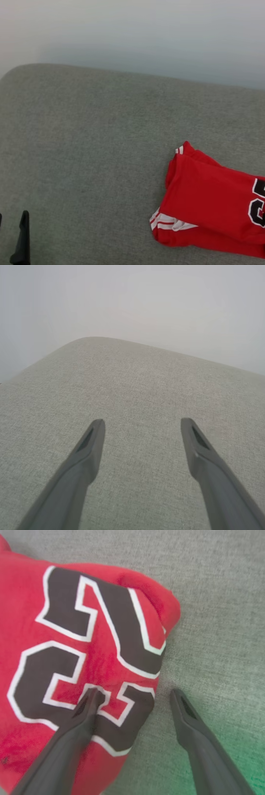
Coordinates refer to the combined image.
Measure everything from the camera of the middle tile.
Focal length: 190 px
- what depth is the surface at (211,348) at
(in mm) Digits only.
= 606
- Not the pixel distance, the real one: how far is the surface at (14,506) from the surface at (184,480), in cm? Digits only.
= 15.5
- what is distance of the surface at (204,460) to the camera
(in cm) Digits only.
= 7.4
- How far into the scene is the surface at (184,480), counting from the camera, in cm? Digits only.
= 19.7
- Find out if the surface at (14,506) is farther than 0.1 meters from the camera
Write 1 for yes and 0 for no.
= 1
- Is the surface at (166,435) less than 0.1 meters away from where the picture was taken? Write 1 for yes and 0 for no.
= 0
